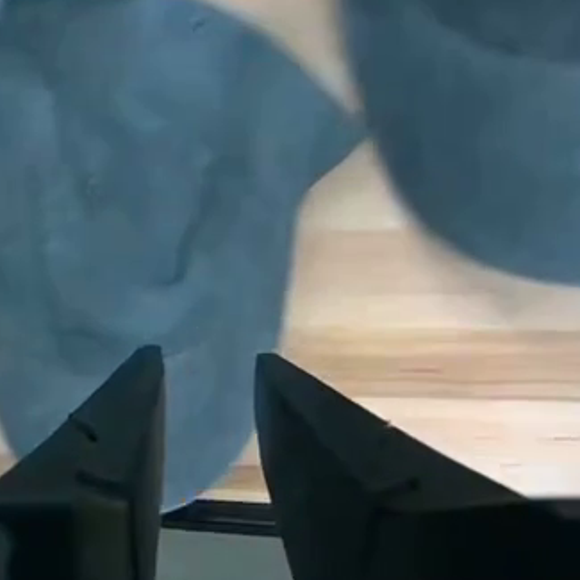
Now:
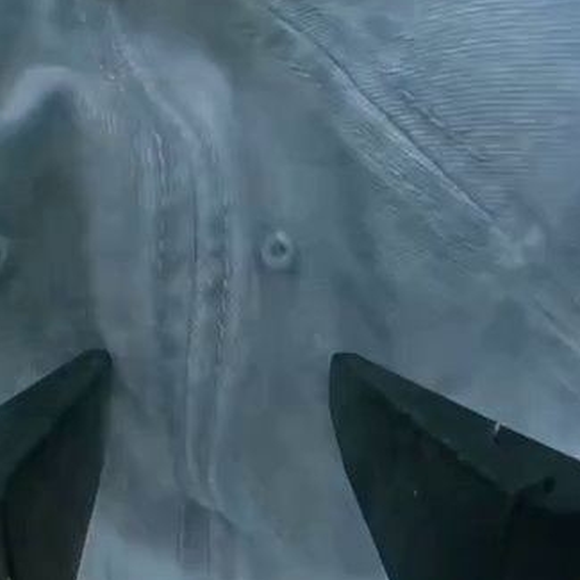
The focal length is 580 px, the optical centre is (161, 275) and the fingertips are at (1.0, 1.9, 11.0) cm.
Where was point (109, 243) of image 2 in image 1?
[0, 180]
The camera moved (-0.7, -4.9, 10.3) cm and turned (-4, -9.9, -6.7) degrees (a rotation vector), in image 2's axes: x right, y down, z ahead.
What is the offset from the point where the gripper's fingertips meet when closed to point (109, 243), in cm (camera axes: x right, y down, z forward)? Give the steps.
Same point in image 1: (0, 180)
Lens distortion: small
Without the rotation = (0, 180) rotated by (4, 9.9, 6.7) degrees = (116, 129)
Shift in y = 129 - 243 = -114 px
Pixels from centre = 129 - 275 = -146 px
Depth = (focal length * move down - pixels from centre * move ahead) / shift = (580 * (-4.9) - (-146) * 10.3) / (-114) = (-2842 - (-1503.8)) / (-114) = -1338.2 / (-114) = 11.7 cm
Right of the camera = (x - centre x) * depth / focal length = (109 - 161) * 11.7 / 580 = -1.0 cm
Down from the camera = (y - centre y) * depth / focal length = (243 - 275) * 11.7 / 580 = -0.6 cm
From the fingertips = (right, down, depth) - fingertips = (-1.0, -0.6, 11.7) - (1.0, 1.9, 11.0) = (-2.0, -2.5, 0.7) cm
Would the fingertips close on that exact spot? no
